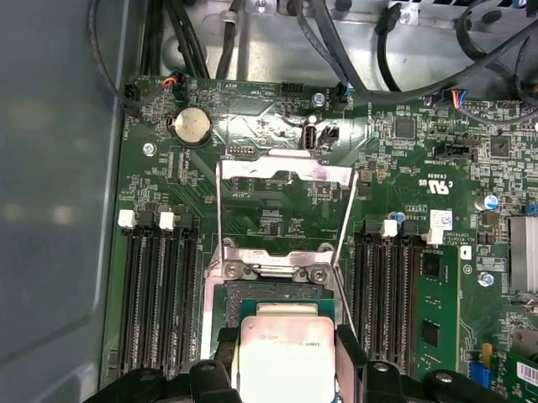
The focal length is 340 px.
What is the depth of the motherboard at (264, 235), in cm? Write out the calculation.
Physical size ≈ 22.9 cm
Opposite edges: (114, 230), (531, 246)
Size in pixels = sqrt((531 - 114)^2 + (246 - 230)^2) = 417 px
Distance = focal length * physical size / size in pixels = 340 * 22.9 / 417 = 18.7 cm
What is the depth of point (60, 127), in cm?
13.3
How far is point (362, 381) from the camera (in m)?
0.101
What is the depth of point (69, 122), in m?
0.139
